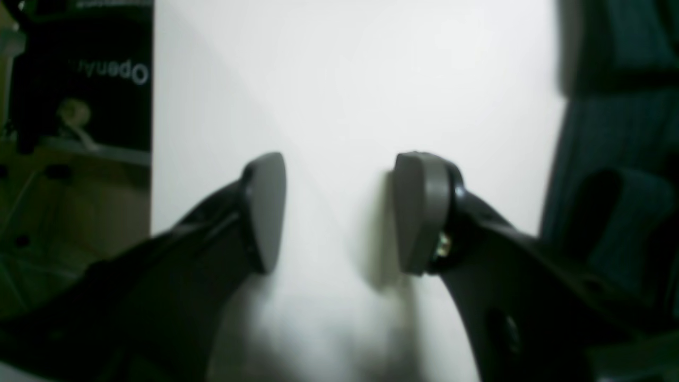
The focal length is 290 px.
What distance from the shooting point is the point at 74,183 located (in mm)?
1101

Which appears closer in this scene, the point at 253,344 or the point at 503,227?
the point at 503,227

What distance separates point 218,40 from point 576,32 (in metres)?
0.145

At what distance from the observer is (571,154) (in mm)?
110

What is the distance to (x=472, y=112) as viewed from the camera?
112mm

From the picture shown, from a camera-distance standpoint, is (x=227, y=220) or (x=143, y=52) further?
(x=143, y=52)

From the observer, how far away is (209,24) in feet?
0.429

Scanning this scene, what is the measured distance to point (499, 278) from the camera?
0.069 meters

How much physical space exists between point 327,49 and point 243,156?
60 millimetres

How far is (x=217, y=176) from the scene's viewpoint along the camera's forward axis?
0.138m

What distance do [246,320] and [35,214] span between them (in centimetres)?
160.1

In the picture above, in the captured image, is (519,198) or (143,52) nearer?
(519,198)

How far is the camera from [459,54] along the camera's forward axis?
0.111 metres

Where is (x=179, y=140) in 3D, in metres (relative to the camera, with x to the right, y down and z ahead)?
(-0.081, -0.026, 0.140)

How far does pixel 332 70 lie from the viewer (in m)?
0.121

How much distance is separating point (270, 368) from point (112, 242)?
1276 mm

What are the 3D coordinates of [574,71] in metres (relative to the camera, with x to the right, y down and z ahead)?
(0.085, -0.046, 0.106)

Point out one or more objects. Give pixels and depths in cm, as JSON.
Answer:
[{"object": "shirt", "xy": [610, 133], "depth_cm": 10.7}, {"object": "black labelled panel", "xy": [106, 75], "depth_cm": 62.4}]
